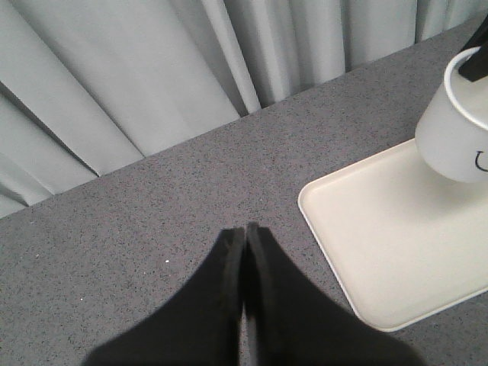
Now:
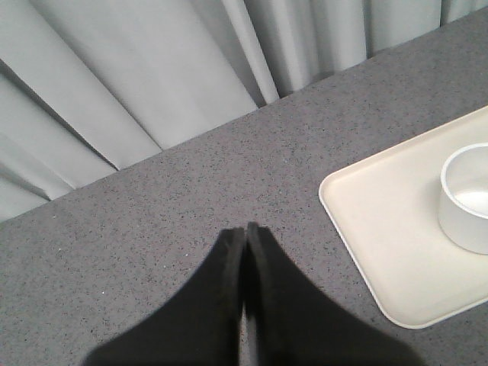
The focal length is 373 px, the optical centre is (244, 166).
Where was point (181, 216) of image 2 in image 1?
[162, 222]
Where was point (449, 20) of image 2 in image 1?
[423, 38]
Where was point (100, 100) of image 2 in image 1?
[82, 106]
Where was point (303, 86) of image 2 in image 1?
[284, 97]
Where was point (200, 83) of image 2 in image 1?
[183, 91]
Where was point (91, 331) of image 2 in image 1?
[69, 338]
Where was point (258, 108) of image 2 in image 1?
[241, 117]
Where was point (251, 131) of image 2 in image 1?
[233, 140]
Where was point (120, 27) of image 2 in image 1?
[105, 35]
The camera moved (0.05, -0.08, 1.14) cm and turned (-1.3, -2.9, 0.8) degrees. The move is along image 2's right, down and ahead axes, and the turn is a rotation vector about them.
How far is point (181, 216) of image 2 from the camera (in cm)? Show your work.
Same point in image 1: (162, 222)
Lens distortion: small
Corrected for the turn = (162, 222) rotated by (1.3, 2.9, -0.8) degrees = (183, 214)
Shift in x = 183 - 181 = 2 px, too small to triangulate
Estimated depth ≈ 58.0 cm
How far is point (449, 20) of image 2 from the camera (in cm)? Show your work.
Same point in image 1: (423, 38)
Lens distortion: small
Corrected for the turn = (423, 38) rotated by (1.3, 2.9, -0.8) degrees = (446, 22)
Shift in x = 446 - 449 = -3 px, too small to triangulate
Estimated depth ≈ 66.4 cm
